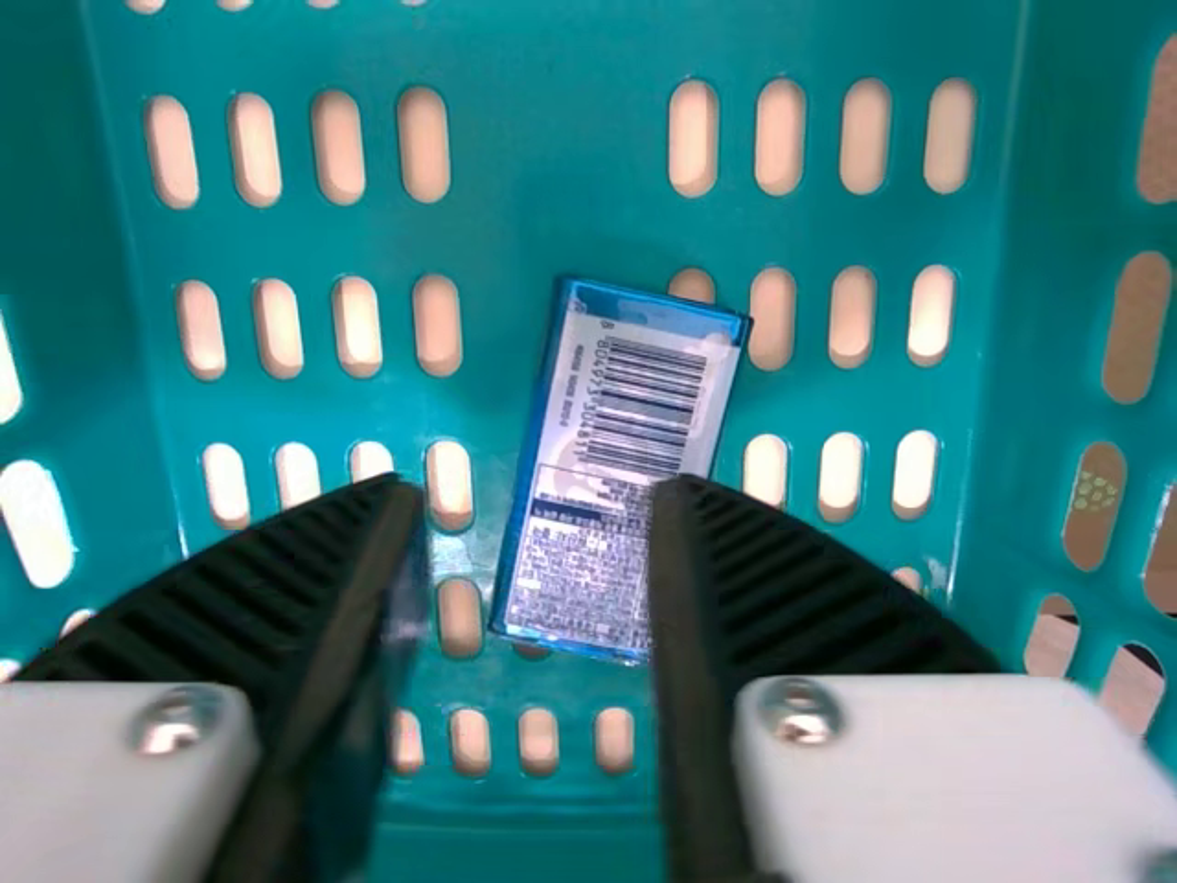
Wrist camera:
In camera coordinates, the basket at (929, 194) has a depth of six inches.
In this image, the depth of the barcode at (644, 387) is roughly six inches.
